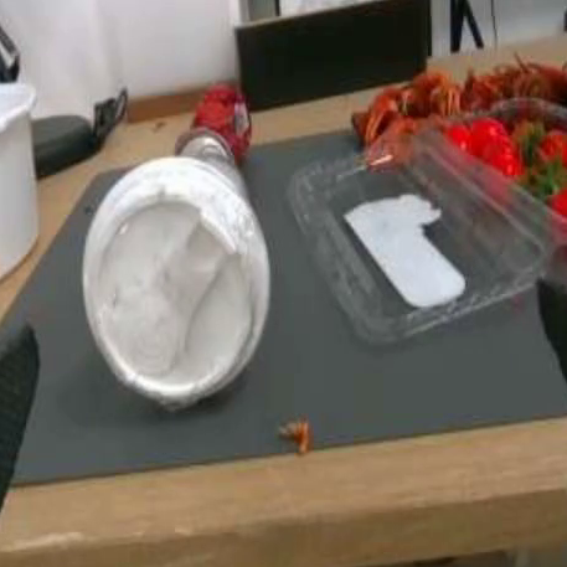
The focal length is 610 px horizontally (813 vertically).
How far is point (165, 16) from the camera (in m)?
0.777
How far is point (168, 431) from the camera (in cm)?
30.0
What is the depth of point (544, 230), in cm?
33.7
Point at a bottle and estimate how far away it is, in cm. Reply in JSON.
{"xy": [176, 279], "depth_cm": 27.4}
